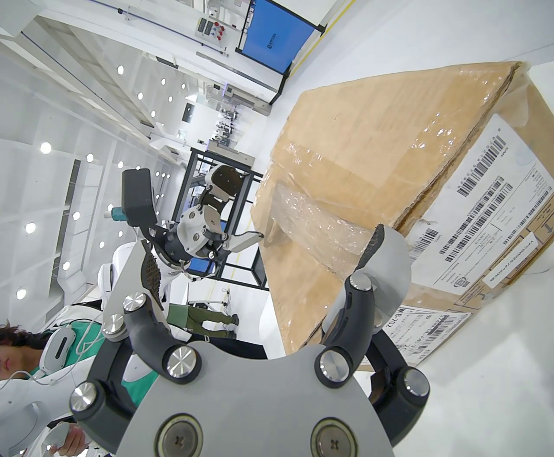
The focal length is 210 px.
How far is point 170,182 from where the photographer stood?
538.0cm

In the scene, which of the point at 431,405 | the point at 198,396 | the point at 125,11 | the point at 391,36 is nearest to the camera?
the point at 198,396

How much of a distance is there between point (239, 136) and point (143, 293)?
514.5 cm

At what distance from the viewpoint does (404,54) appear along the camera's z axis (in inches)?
48.38

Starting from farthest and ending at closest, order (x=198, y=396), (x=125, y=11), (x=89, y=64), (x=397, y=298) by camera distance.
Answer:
1. (x=89, y=64)
2. (x=125, y=11)
3. (x=397, y=298)
4. (x=198, y=396)

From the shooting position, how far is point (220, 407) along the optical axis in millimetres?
51

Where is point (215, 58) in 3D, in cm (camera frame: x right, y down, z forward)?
(-76.9, -240.4, 290.5)

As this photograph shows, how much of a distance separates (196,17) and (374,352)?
12.689 feet

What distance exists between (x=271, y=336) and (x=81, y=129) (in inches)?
175.49

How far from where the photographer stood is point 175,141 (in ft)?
16.42

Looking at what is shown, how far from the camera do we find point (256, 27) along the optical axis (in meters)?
2.65

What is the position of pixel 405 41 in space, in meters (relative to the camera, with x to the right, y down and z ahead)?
(0.904, -1.192, 1.234)

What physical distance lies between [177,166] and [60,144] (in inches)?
102.39

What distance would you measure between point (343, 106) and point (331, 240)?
145 millimetres

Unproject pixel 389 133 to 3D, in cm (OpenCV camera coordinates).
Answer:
(8.6, -6.3, 14.1)

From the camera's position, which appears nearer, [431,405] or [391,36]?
[431,405]

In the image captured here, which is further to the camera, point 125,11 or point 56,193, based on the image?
point 56,193

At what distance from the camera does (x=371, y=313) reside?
0.240 feet

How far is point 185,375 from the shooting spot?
5.4cm

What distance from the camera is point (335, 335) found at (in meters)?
0.07

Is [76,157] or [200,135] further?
[200,135]

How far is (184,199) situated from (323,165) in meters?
1.18

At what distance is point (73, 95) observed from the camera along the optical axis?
9.325 feet
